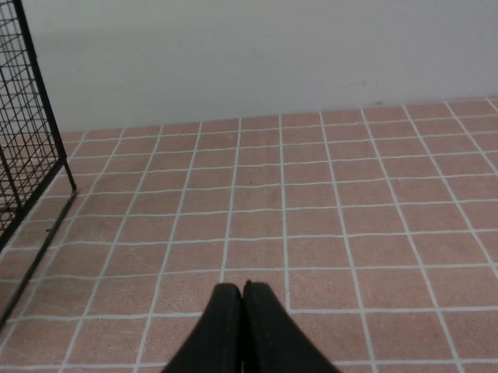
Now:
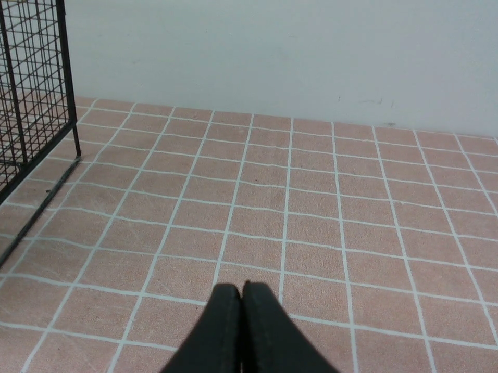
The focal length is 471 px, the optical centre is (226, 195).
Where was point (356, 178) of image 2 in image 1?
[349, 163]
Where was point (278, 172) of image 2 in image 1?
[272, 170]
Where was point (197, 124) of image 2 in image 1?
[187, 137]
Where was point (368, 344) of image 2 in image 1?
[380, 326]
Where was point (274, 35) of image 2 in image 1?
[245, 37]
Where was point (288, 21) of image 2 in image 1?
[255, 21]
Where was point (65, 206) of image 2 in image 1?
[66, 242]
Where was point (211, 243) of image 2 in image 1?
[213, 252]
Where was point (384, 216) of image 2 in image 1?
[382, 195]
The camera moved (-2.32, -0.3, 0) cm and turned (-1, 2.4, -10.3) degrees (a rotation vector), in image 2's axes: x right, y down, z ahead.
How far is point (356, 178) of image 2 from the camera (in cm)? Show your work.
Match in image 1: (349, 163)
Lens distortion: small
Corrected for the turn = (349, 163) rotated by (1, -2.4, 10.3) degrees = (333, 176)
Parallax in x = 333 - 356 = -23 px
Pixels from centre = 333 - 226 = 107 px
Depth = (focal length · move right - pixels from centre · move ahead) / parallax = (471 · (-2.32) - 107 · 0) / (-23) = (-1092.72 - 0) / (-23) = -1092.72 / (-23) = 47.5 cm
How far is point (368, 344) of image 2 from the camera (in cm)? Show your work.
Match in image 1: (380, 326)
Lens distortion: small
Corrected for the turn = (380, 326) rotated by (1, -2.4, 10.3) degrees = (333, 339)
Parallax in x = 333 - 368 = -35 px
Pixels from centre = 333 - 226 = 107 px
Depth = (focal length · move right - pixels from centre · move ahead) / parallax = (471 · (-2.32) - 107 · 0) / (-35) = (-1092.72 - 0) / (-35) = -1092.72 / (-35) = 31.2 cm
